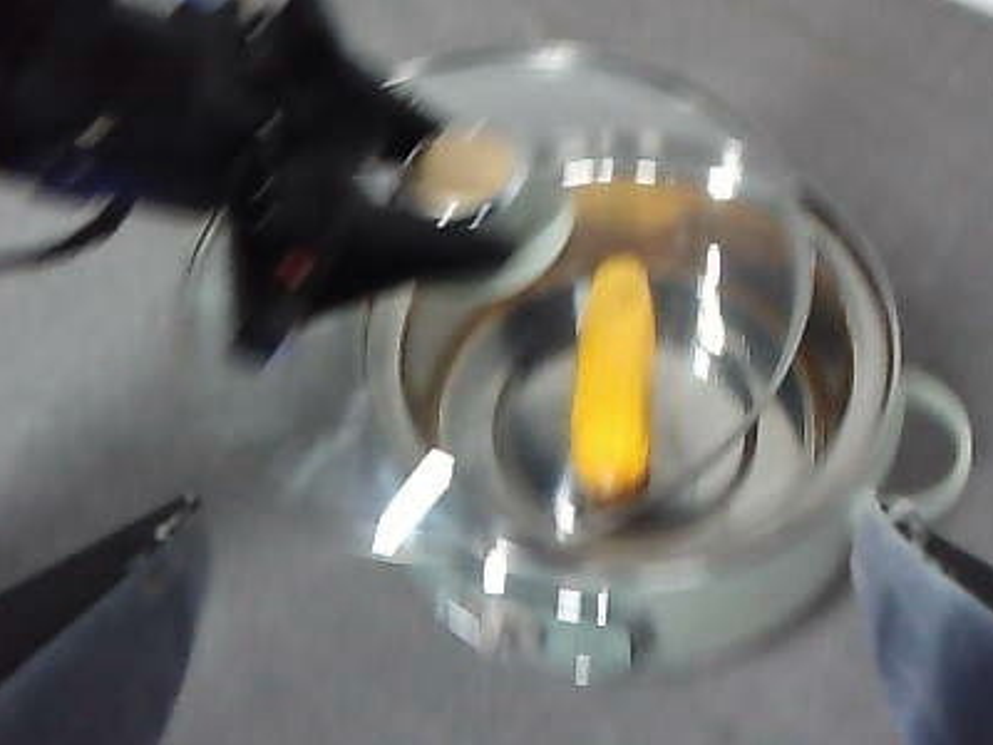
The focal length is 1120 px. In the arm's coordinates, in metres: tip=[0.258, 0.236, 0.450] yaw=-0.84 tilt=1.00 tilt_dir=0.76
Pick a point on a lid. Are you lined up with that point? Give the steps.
Lid: at (733, 291)
Going straight down, the gripper lands: below the image
Gap right in the image ≈ 0.079 m
Gap up in the image ≈ 0.288 m
Image right, in the arm's axes = (cos(yaw), sin(yaw)) = (cos(-0.84), sin(-0.84)) = (0.667, -0.745)
Image up, in the arm's axes = (-sin(yaw), cos(yaw)) = (0.745, 0.667)
Move = gap right × image right + gap up × image up = 0.079 × (0.667, -0.745) + 0.288 × (0.745, 0.667) = (0.267, 0.133) m
Goal = tip + move = (0.258, 0.236) + (0.267, 0.133) = (0.525, 0.369) m
Length of the move = √(0.267² + 0.133²) = 0.298 m
Lined up (within 0.02 m)? 0.298 ≥ 0.02, so no
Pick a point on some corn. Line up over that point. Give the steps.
Corn: at (614, 381)
Going straight down, the gripper lands: below the image
Gap right in the image ≈ 0.018 m
Gap up in the image ≈ 0.238 m
Image right, in the arm's axes = (cos(yaw), sin(yaw)) = (cos(-0.84), sin(-0.84)) = (0.667, -0.745)
Image up, in the arm's axes = (-sin(yaw), cos(yaw)) = (0.745, 0.667)
Move = gap right × image right + gap up × image up = 0.018 × (0.667, -0.745) + 0.238 × (0.745, 0.667) = (0.189, 0.145) m
Goal = tip + move = (0.258, 0.236) + (0.189, 0.145) = (0.447, 0.381) m
Length of the move = √(0.189² + 0.145²) = 0.238 m
Lined up to begin with (within 0.02 m)? 0.238 ≥ 0.02, so no
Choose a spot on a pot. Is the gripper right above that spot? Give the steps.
Pot: at (733, 577)
Going straight down, the gripper lands: below the image
Gap right in the image ≈ 0.060 m
Gap up in the image ≈ 0.122 m
Image right, in the arm's axes = (cos(yaw), sin(yaw)) = (cos(-0.84), sin(-0.84)) = (0.667, -0.745)
Image up, in the arm's axes = (-sin(yaw), cos(yaw)) = (0.745, 0.667)
Move = gap right × image right + gap up × image up = 0.060 × (0.667, -0.745) + 0.122 × (0.745, 0.667) = (0.131, 0.037) m
Goal = tip + move = (0.258, 0.236) + (0.131, 0.037) = (0.389, 0.273) m
Length of the move = √(0.131² + 0.037²) = 0.136 m
Lined up (within 0.02 m)? 0.136 ≥ 0.02, so no
